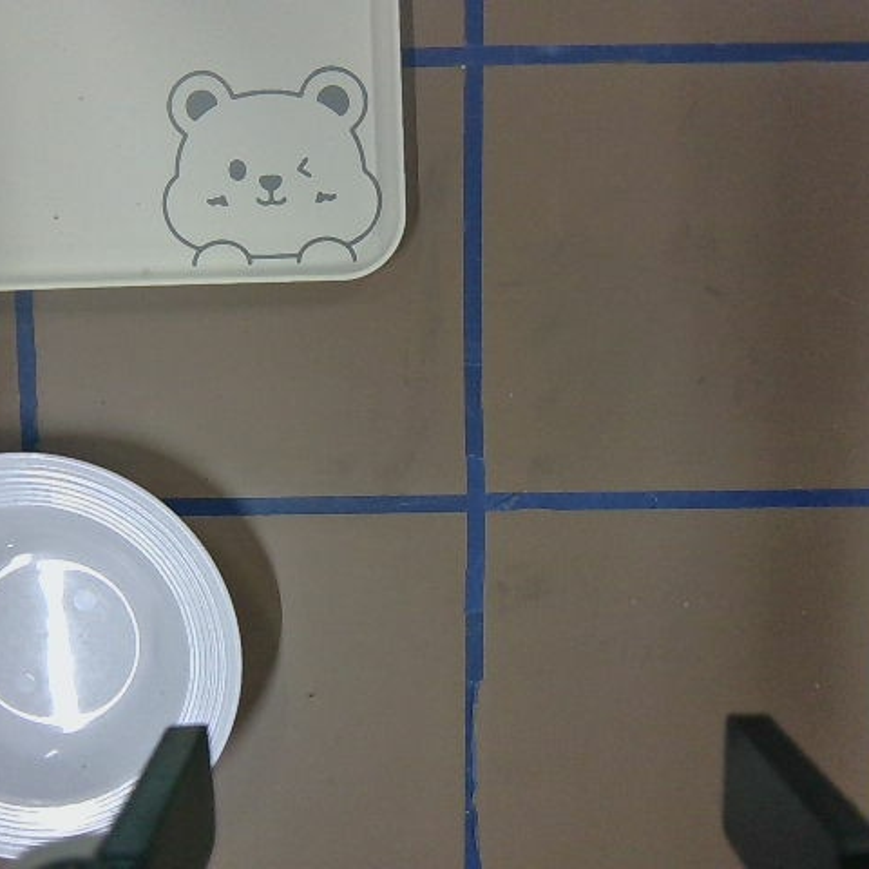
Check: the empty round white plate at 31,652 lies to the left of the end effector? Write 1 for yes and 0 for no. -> 1
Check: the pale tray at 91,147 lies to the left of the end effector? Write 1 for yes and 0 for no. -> 1
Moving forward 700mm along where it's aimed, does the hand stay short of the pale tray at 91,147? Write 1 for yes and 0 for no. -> 0
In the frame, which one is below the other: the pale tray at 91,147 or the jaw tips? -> the jaw tips
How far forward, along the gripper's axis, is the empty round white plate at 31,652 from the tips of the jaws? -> 30.0cm
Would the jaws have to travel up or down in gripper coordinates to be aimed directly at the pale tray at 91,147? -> up
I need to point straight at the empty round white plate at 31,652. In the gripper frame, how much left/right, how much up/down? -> 21.9cm to the left and 9.8cm down
